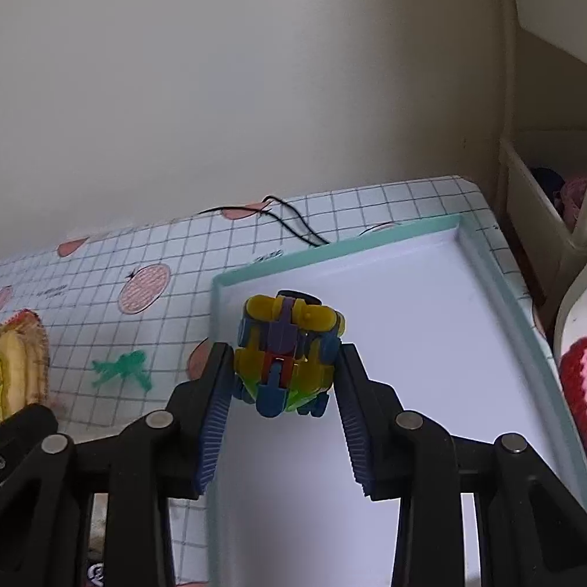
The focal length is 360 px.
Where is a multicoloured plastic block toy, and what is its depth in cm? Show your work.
Position in the image: (287, 335)
Endpoints: (238, 344), (333, 365)
Span in pixels = sqrt((333 - 238)^2 + (365 - 344)^2) = 97 px
Physical span: about 3.2 cm
Distance = focal length * physical span / span in pixels = 360 * 3.2 / 97 = 11.9 cm
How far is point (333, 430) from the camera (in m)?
0.22
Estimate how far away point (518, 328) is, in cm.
21.3
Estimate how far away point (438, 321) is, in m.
0.26
